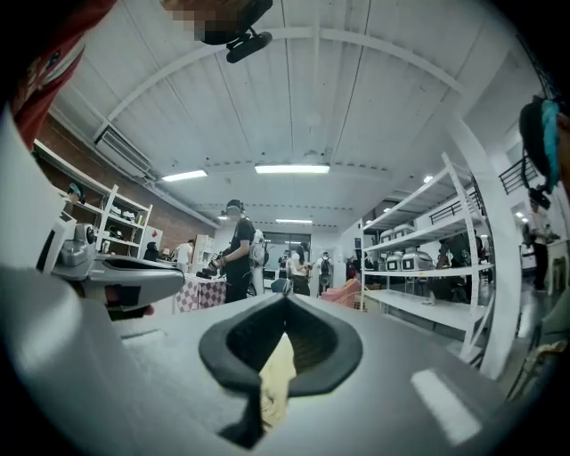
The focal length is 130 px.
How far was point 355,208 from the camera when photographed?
3.998 metres

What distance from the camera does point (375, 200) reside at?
129.24 inches

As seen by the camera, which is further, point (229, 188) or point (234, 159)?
point (229, 188)

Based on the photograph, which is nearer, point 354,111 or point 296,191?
point 354,111

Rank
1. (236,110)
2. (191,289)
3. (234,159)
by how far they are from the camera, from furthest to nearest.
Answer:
1. (234,159)
2. (236,110)
3. (191,289)

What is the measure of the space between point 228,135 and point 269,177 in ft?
4.249

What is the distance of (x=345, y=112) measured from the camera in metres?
1.371

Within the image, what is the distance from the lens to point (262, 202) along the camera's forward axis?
416.8cm

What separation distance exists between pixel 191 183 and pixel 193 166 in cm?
84.8

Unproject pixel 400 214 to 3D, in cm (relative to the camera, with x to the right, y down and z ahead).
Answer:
(174.4, -19.9, 167.6)

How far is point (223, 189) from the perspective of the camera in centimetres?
354.0

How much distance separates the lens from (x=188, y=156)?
225.8 cm

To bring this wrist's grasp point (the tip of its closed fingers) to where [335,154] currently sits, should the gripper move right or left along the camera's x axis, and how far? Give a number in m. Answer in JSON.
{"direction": "right", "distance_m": 0.880}

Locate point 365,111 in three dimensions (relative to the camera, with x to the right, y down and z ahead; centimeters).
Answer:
(105.2, -152.7, 128.4)

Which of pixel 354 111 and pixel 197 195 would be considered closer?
pixel 354 111

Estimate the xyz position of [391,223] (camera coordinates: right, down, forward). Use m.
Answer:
(1.939, -0.060, 2.094)

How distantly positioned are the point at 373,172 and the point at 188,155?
378.0 cm

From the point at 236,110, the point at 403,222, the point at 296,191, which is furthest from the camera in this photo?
the point at 296,191

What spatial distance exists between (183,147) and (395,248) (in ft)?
14.258

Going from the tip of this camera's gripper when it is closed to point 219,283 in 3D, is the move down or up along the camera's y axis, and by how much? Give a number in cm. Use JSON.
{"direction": "down", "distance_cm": 66.5}

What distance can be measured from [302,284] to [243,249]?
1.872 m

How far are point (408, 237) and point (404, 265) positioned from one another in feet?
1.554

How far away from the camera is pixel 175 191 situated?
11.907ft

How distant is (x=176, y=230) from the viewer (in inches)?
156.69

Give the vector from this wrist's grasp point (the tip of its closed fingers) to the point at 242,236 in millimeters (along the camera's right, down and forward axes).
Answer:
(-454, 45, 1282)

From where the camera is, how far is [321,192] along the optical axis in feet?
11.129

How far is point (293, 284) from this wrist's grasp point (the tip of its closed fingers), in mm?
2925
